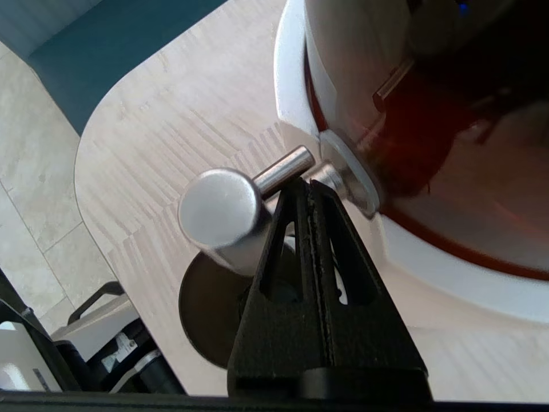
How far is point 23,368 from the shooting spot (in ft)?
1.314

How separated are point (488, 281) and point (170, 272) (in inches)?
12.46

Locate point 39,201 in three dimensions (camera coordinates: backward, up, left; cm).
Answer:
(-132.3, 1.8, 84.8)

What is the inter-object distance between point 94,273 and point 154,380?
0.483 metres

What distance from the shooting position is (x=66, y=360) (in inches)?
20.19

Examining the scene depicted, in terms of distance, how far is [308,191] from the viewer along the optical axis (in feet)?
0.383

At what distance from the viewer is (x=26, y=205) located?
4.361 ft

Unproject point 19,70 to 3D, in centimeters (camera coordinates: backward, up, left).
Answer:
(-154.9, 57.4, 107.8)

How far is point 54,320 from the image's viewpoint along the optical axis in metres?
1.174

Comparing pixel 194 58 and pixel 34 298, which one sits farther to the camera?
pixel 34 298

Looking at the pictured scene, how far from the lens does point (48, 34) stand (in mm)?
983

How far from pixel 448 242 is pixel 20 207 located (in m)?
1.558

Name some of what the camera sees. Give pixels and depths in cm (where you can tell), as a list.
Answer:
- tap (219, 220): 10.1 cm
- thin steel lever rod (285, 165)
- cup (202, 309)

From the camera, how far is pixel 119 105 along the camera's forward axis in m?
0.456

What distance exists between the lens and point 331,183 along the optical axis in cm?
12.6

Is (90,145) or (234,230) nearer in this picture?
(234,230)

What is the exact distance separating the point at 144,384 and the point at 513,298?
932 mm

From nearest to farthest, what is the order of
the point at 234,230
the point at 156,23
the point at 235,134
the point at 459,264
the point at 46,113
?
the point at 234,230
the point at 459,264
the point at 235,134
the point at 156,23
the point at 46,113
